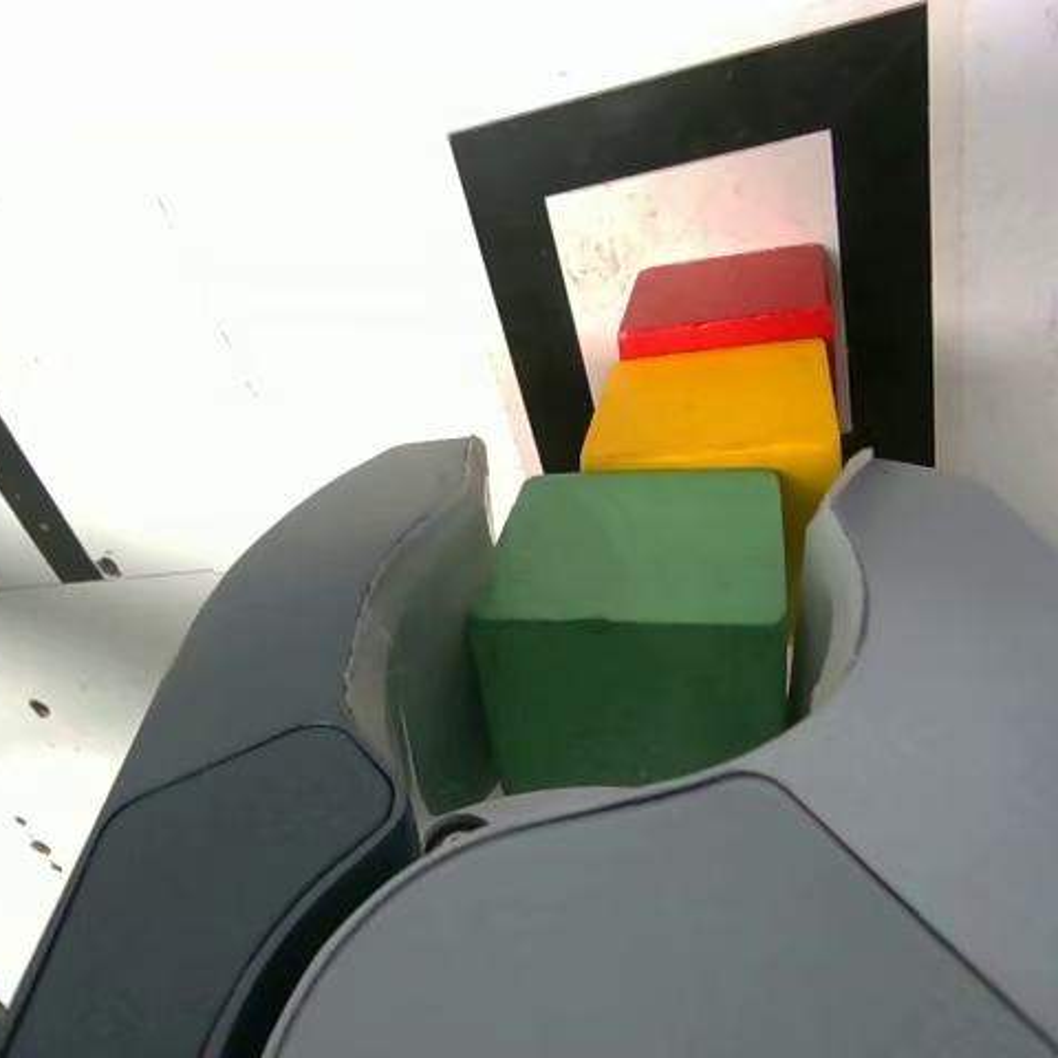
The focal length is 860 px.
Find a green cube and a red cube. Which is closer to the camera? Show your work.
Green cube: at (631, 611), depth: about 10.6 cm
Red cube: at (768, 296), depth: about 16.7 cm
Comparison: 10.6 < 16.7
Closer: green cube
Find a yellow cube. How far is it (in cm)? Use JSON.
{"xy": [752, 406], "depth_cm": 14.2}
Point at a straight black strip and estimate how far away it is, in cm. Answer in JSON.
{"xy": [27, 508], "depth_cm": 29.5}
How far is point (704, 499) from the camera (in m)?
0.123
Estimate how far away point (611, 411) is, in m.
0.152
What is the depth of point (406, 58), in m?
0.186
